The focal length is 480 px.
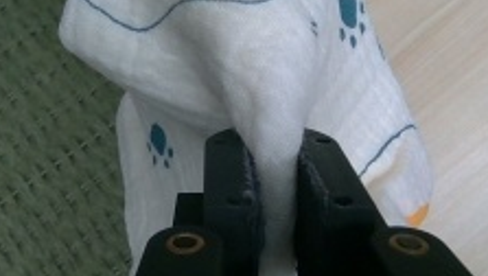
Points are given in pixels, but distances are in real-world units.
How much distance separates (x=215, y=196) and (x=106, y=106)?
0.225 m

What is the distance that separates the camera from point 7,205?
0.287 m

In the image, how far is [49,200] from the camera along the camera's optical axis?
0.942 feet

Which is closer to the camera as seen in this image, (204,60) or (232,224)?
(232,224)

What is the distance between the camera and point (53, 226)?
28.7 cm

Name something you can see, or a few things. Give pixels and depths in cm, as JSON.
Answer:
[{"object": "cloth", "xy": [244, 40], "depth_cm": 9.8}]

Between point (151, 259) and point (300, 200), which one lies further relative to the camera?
point (300, 200)

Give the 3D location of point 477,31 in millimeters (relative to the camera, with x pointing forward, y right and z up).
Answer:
(303, 147, 67)

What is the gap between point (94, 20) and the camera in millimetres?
122

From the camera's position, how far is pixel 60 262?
0.939 feet

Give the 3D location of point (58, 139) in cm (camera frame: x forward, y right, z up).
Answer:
(28.8, -11.5, -0.1)

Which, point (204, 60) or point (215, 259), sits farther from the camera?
point (204, 60)

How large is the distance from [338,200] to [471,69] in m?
0.260

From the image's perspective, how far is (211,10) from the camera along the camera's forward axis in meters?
0.104

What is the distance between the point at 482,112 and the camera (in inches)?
11.88

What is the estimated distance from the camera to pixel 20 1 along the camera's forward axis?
0.950 ft

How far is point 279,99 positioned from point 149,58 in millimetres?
42

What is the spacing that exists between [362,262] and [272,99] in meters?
0.036
